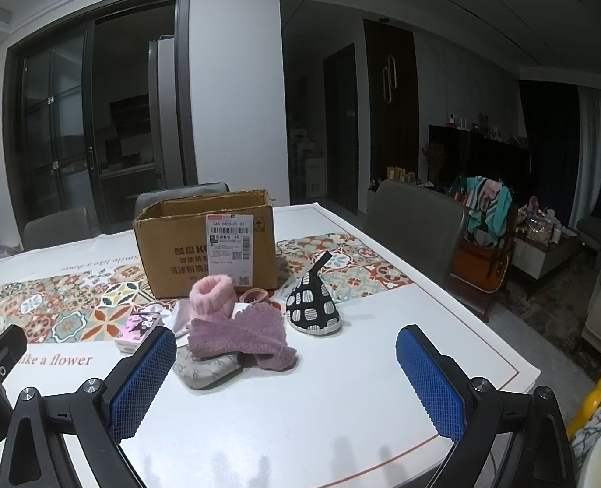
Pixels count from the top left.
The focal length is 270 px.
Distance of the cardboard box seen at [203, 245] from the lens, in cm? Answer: Approx. 40.8 centimeters
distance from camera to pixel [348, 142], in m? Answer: Approx. 3.169 meters
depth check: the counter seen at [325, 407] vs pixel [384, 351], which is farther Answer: Pixel [384, 351]
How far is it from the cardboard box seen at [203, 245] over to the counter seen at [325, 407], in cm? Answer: Approx. 29.6 centimeters
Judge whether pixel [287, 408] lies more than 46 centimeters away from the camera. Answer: No
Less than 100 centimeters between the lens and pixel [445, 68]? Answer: No
